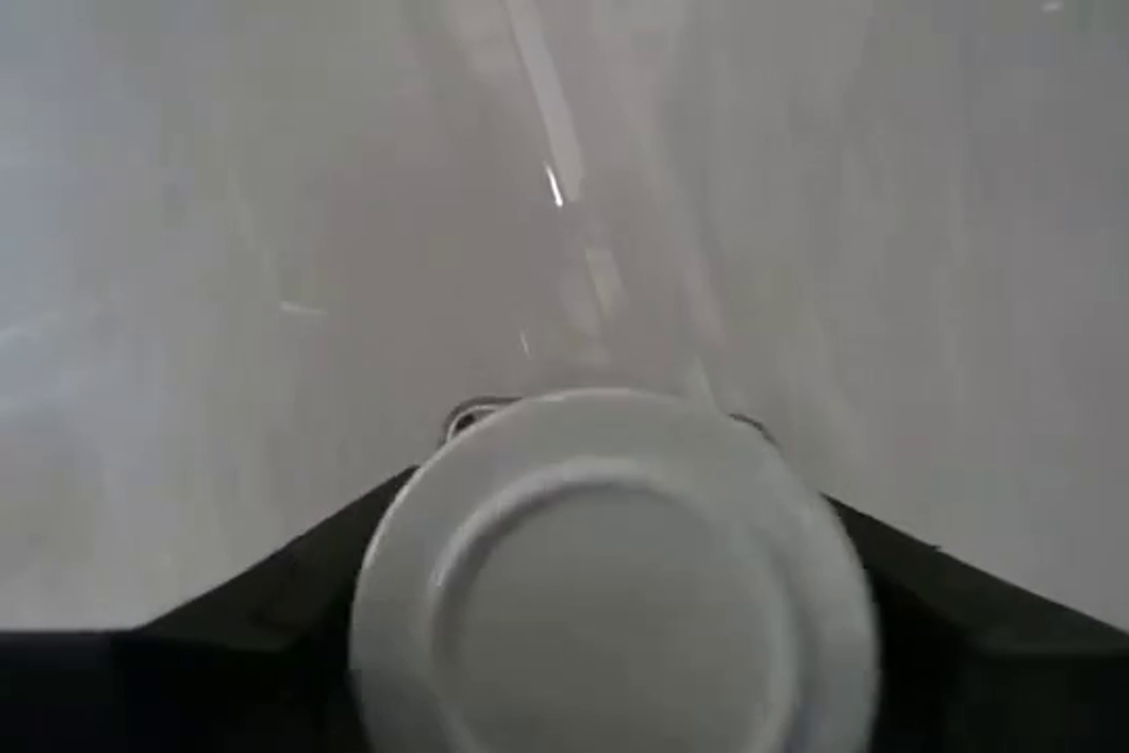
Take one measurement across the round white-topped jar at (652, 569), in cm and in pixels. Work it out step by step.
True size ≈ 5.1 cm
Edges: (360, 569), (862, 569)
Size in the image = 862 - 360 = 502 px
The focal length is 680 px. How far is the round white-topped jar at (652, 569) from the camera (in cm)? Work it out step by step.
Depth = focal length * true size / size in the image = 680 * 5.1 / 502 = 6.9 cm
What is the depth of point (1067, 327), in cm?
16.4
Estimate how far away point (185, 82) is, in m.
0.179
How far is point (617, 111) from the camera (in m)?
0.172
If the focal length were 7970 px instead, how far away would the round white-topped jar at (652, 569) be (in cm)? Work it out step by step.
Depth = focal length * true size / size in the image = 7970 * 5.1 / 502 = 81.0 cm
